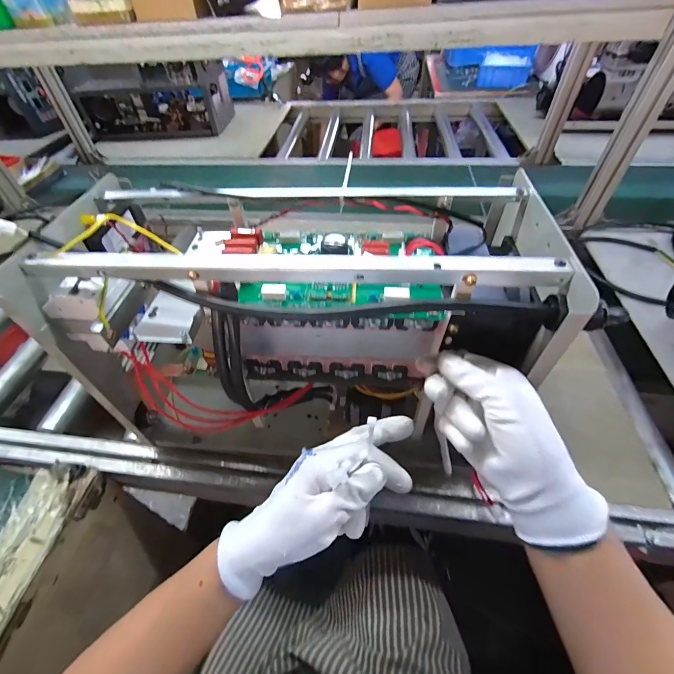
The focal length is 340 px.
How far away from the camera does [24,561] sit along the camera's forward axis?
0.40 metres

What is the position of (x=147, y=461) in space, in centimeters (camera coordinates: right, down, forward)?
(-27.2, 17.5, 49.4)

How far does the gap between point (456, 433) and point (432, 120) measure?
1.63m

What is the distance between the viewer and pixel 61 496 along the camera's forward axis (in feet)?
1.44

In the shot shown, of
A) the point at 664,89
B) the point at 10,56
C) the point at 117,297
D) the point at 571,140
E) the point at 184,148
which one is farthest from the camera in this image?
the point at 184,148

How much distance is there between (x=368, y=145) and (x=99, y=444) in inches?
48.94

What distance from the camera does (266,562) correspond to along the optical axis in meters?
0.26

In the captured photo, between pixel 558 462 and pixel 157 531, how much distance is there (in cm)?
66.2

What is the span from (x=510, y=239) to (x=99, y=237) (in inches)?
17.01

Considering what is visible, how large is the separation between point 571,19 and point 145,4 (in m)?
0.80

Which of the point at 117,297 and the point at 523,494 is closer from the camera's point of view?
the point at 523,494

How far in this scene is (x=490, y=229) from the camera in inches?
15.91

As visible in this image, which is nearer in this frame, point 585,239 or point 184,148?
point 585,239

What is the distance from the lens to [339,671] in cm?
45.8

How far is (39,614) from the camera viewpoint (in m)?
0.41

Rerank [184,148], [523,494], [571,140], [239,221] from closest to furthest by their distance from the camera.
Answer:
[523,494] → [239,221] → [571,140] → [184,148]

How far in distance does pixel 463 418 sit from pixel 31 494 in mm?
540

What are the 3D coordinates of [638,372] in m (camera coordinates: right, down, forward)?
(0.523, 0.059, 0.627)

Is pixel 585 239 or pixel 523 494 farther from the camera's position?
pixel 585 239

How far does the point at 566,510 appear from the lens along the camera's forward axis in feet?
0.81

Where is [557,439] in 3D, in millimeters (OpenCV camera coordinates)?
(161, 74, 265)

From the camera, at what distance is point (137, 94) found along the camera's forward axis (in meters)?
1.29

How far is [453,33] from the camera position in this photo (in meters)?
0.60
